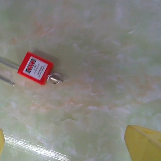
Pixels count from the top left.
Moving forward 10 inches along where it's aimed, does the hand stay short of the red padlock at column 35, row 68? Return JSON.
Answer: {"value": false}
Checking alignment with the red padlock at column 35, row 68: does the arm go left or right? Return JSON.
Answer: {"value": "left"}
